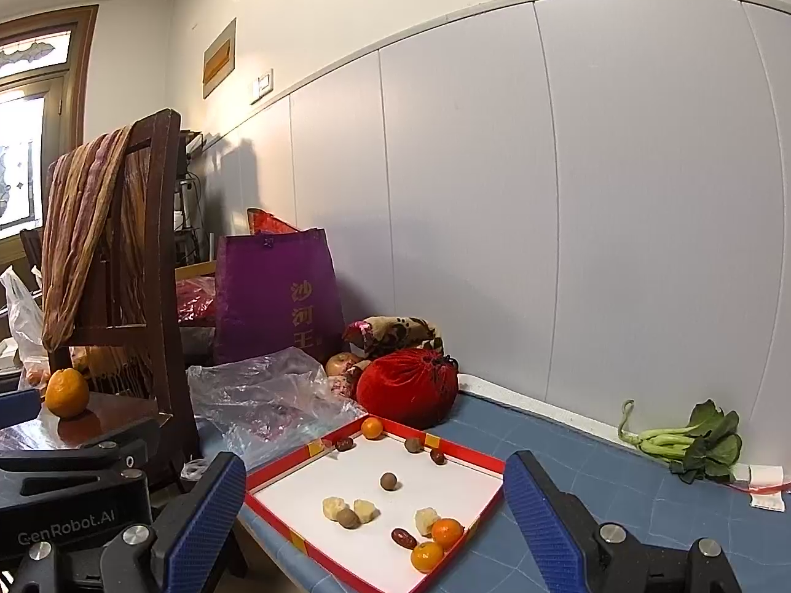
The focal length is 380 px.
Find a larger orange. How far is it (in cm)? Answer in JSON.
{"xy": [66, 397], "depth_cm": 47.6}
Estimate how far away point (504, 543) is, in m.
0.372
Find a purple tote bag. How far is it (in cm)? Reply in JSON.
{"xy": [278, 300], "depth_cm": 68.5}
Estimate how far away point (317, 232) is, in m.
0.710
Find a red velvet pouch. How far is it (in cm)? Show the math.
Location: (411, 386)
Opposite edges: (364, 369), (454, 398)
Size in pixels = sqrt((454 - 364)^2 + (398 - 369)^2) = 95 px
Real size: about 16.4 cm
Distance = focal length * real size / size in pixels = 380 * 16.4 / 95 = 65.6 cm
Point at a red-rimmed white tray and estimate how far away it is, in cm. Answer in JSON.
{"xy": [285, 491], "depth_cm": 46.9}
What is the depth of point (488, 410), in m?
0.643
